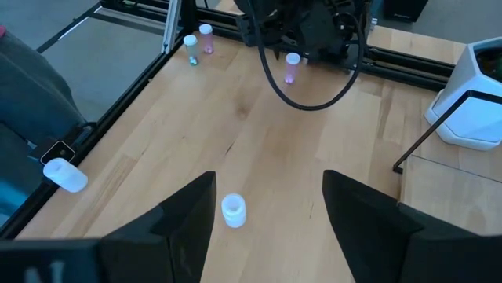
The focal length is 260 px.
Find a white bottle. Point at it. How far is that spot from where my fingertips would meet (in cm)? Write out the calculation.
Where the fingertips would meet: at (275, 182), depth ≈ 10.9 cm
White bottle: at (61, 172), depth ≈ 37.4 cm
Ahead = object depth - fingertip depth = 37.4 - 10.9 = 26.5 cm
Right of the fingertips ≈ -29.2 cm
Down from the fingertips ≈ 3.2 cm
Total distance = sqrt(ahead^2 + right^2 + down^2) = sqrt(26.5^2 + (-29.2)^2 + 3.2^2) = 39.6 cm
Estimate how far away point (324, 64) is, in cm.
57.9
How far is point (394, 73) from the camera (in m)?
0.539
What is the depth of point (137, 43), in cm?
199.0
